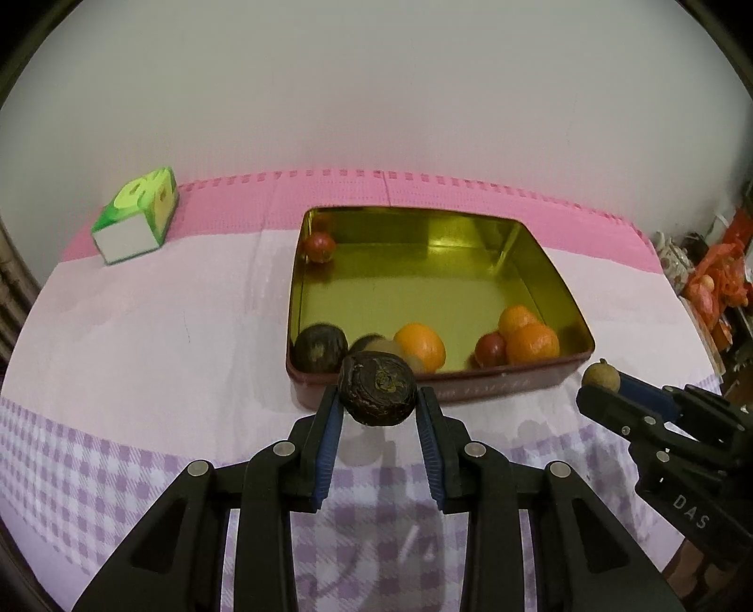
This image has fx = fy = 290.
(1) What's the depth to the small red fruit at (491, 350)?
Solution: ~208 mm
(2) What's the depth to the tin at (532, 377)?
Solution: ~187 mm
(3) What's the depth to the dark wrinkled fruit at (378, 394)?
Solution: ~108 mm
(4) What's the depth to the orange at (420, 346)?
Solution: ~194 mm
